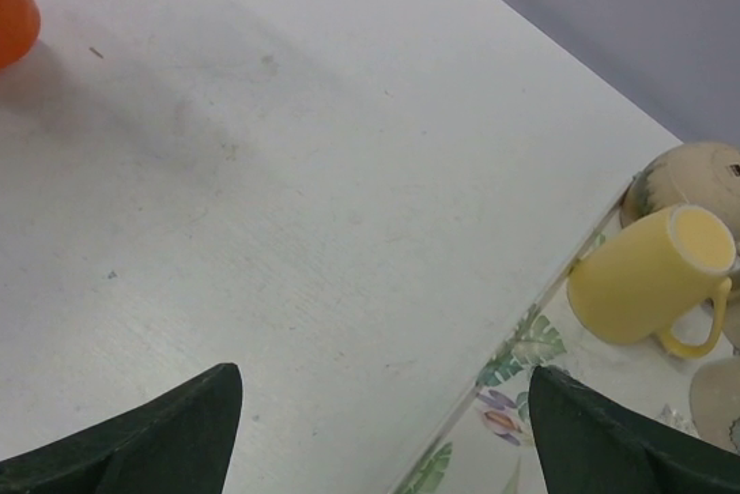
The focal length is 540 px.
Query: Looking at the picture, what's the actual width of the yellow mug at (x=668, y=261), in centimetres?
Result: 10.5
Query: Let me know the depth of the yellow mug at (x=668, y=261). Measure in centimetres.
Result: 35.3
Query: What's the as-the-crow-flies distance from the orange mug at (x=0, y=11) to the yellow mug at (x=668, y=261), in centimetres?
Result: 45.1
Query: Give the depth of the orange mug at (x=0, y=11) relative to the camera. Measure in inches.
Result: 12.9
